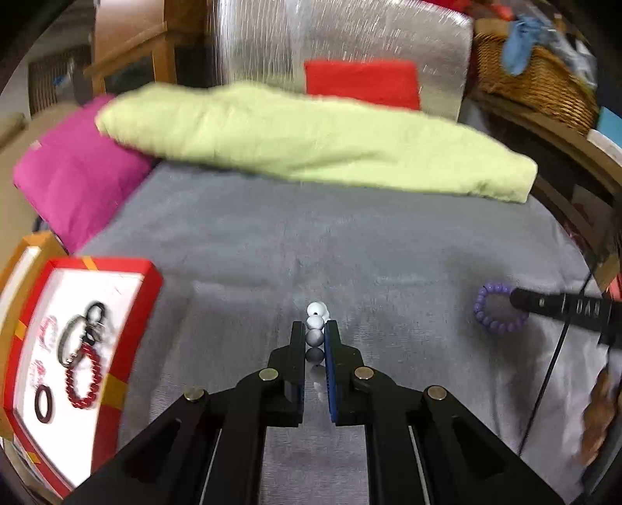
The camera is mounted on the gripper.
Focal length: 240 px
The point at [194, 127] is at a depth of two hundred ninety-two millimetres.
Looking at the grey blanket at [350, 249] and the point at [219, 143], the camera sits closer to the grey blanket at [350, 249].
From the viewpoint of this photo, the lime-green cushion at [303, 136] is three hundred eleven millimetres away.
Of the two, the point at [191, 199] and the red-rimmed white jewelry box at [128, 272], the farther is the point at [191, 199].
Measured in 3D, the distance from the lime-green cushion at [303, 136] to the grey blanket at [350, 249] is one hundred eighty-nine millimetres.
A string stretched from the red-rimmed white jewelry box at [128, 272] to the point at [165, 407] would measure one hundred forty-eight millimetres.
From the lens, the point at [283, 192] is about three hundred twenty-six millimetres away.
